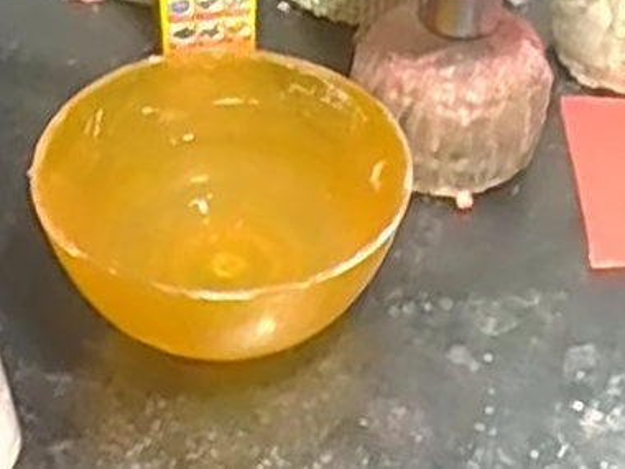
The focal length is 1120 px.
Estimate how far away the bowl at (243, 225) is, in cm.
36.6
